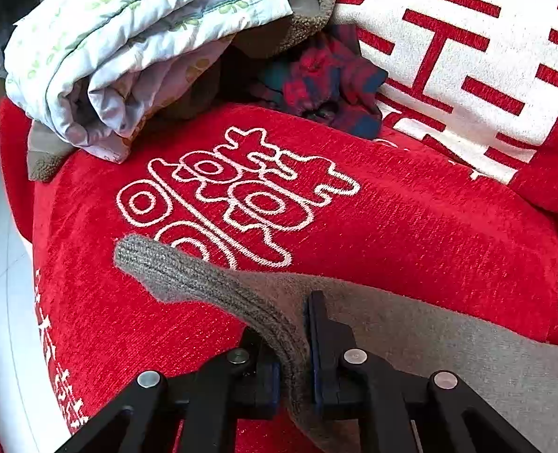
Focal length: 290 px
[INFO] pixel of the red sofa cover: (389, 223)
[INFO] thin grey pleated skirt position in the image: not in the image
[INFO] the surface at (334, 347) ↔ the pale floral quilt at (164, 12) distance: 28.6 cm
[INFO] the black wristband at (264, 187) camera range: black wristband not visible
